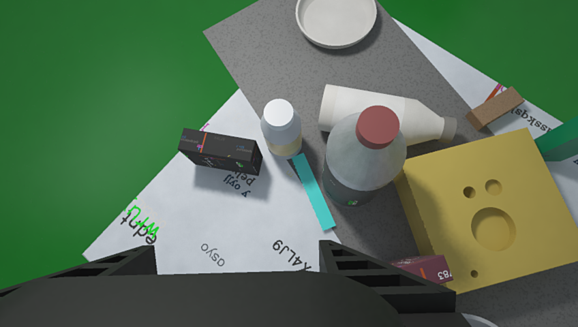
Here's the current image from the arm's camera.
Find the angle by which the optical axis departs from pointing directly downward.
About 16°.
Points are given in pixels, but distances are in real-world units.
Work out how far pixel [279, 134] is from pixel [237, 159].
About 0.053 metres.
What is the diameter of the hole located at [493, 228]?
About 0.044 metres.
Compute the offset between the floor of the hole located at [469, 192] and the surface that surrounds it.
About 0.015 metres.
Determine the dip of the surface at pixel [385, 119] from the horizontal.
About 0°.
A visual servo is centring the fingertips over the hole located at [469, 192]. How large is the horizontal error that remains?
About 0.209 metres.
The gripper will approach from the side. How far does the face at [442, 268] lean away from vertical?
About 90°.
